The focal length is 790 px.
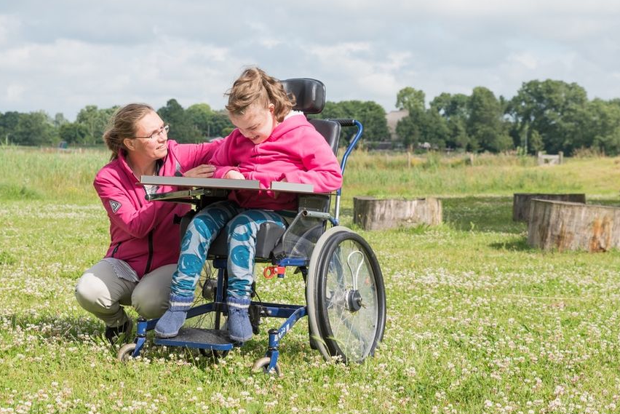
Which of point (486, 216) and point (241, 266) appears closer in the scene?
point (241, 266)

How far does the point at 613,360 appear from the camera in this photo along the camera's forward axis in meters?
5.23

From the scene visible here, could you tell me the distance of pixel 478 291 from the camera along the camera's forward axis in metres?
7.95

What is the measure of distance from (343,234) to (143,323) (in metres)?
1.31

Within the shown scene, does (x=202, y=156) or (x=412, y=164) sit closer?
(x=202, y=156)

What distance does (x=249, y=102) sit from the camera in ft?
15.2

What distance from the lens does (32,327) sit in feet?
18.2

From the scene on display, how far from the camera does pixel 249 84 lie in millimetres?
4666

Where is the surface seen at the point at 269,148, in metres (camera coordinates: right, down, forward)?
(-0.25, -0.36, 4.80)

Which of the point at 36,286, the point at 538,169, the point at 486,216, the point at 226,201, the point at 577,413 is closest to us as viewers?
the point at 577,413

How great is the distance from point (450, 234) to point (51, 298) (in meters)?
8.05

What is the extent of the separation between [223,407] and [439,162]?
30.5m

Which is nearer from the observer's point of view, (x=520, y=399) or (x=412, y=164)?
(x=520, y=399)

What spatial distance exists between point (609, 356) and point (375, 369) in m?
1.72

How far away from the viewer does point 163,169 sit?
5.20m

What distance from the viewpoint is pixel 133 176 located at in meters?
5.13

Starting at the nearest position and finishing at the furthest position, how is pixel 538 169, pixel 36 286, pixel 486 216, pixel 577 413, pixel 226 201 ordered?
pixel 577 413 < pixel 226 201 < pixel 36 286 < pixel 486 216 < pixel 538 169

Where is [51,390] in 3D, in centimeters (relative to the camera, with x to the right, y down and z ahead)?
(-137, 97, 417)

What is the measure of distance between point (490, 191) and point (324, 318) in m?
25.5

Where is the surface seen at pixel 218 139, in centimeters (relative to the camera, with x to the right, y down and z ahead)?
(-64, -48, 555)

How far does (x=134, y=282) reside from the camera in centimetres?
514

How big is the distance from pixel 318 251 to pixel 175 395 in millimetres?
1149

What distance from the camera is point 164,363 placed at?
4.63m
